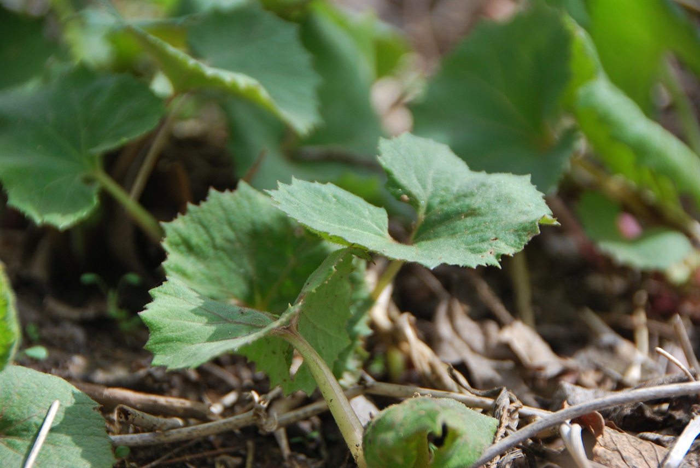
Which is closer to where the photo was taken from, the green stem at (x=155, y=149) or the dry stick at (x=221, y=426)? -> dry stick
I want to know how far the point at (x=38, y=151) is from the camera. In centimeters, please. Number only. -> 20.0
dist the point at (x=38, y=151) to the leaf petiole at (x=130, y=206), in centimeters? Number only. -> 2.7
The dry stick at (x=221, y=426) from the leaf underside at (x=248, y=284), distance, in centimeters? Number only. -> 3.2
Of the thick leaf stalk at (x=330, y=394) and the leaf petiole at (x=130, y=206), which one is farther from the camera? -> leaf petiole
